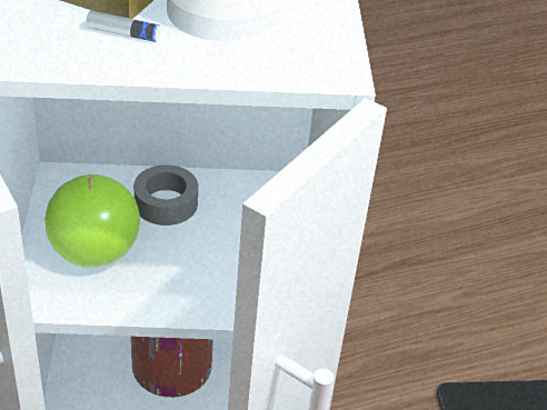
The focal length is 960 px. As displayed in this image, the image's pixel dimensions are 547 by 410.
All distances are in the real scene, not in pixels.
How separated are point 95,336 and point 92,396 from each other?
0.229 feet

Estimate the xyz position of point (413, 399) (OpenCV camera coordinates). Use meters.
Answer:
(0.128, 0.179, 0.896)

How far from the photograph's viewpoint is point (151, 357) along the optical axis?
32.45 inches

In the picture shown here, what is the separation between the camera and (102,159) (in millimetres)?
780

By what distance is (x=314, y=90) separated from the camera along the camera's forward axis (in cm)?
53.1

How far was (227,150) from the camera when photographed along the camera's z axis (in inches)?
30.60

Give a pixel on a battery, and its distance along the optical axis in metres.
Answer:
(123, 26), 0.552 metres

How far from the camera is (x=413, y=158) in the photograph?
1161mm

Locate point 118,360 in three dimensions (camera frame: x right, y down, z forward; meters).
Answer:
(-0.145, 0.145, 0.888)

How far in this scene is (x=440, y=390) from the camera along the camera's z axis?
2.941ft

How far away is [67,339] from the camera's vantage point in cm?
90.1

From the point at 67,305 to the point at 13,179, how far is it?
9.8 cm

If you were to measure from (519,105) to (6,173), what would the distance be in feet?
2.619

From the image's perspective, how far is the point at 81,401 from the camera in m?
0.851
